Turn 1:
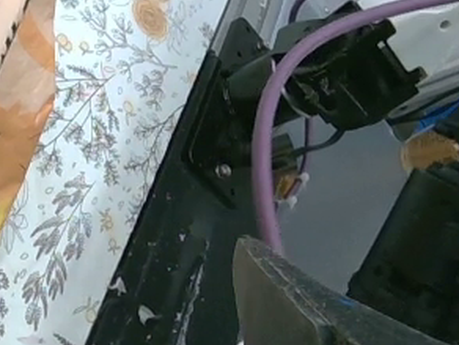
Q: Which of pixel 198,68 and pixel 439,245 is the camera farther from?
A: pixel 198,68
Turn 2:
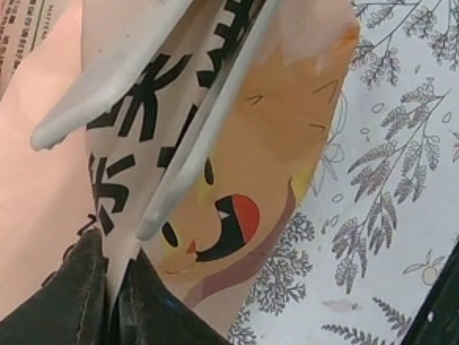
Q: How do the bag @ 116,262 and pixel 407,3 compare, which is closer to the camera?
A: bag @ 116,262
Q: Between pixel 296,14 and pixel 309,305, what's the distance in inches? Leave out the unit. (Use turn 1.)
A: 24.9
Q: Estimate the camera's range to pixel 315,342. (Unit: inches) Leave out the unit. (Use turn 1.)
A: 3.6
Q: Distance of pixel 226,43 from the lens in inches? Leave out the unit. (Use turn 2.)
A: 4.8
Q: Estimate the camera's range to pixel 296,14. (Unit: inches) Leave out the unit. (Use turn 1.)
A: 27.6
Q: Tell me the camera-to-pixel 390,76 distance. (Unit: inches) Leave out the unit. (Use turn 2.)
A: 12.1
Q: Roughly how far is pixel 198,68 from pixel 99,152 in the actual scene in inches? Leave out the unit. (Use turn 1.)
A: 6.3
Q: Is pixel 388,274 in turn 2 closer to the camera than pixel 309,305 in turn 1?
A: No.
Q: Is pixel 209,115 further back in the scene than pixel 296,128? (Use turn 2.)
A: No.
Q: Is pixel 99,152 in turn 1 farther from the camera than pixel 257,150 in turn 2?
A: Yes.
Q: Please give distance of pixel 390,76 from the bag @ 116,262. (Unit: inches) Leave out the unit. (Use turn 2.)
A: 8.8
